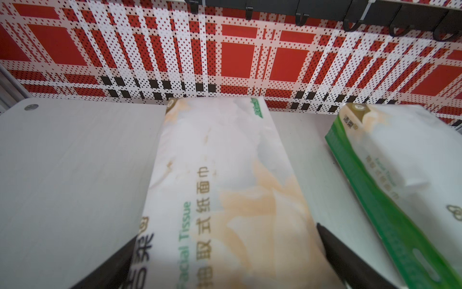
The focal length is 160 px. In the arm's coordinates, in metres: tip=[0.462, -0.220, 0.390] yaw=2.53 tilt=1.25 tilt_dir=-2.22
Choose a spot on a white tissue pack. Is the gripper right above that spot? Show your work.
White tissue pack: at (219, 162)
Spot straight below the gripper: (229, 249)
Offset right in the picture ≈ -0.012 m
Offset up in the picture ≈ 0.027 m
Picture right, in the arm's axes = (cos(yaw), sin(yaw)) = (cos(2.53), sin(2.53)) = (-0.819, 0.574)
Picture up, in the arm's axes = (-sin(yaw), cos(yaw)) = (-0.574, -0.819)
Move = offset right × picture right + offset up × picture up = -0.012 × (-0.819, 0.574) + 0.027 × (-0.574, -0.819) = (-0.006, -0.029) m
New position = tip + move = (0.462, -0.220) + (-0.006, -0.029) = (0.456, -0.249) m
Length of the move = √((-0.006)² + (-0.029)²) = 0.030 m
Lined up (within 0.02 m)? 0.030 ≥ 0.02, so no
